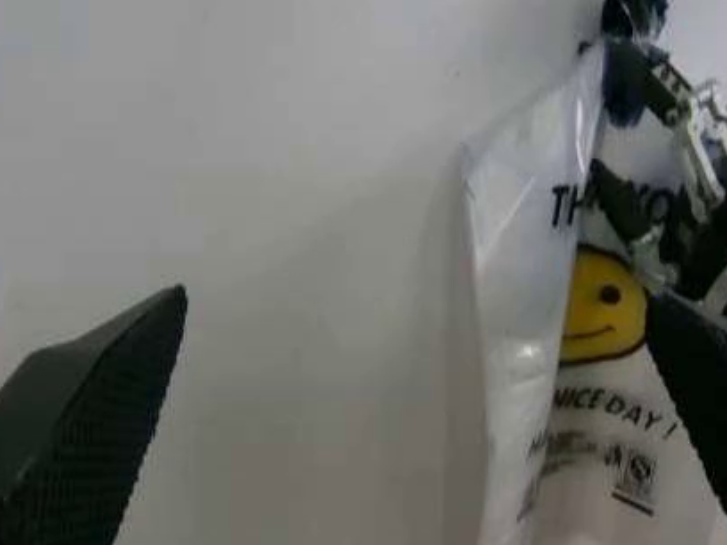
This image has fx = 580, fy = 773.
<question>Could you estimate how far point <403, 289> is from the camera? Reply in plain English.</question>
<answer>Looks like 48.7 centimeters.</answer>
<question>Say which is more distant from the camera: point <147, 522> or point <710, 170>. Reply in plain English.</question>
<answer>Point <147, 522> lies farther out.</answer>
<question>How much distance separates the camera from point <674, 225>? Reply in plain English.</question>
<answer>Roughly 44.7 centimeters from the viewpoint.</answer>
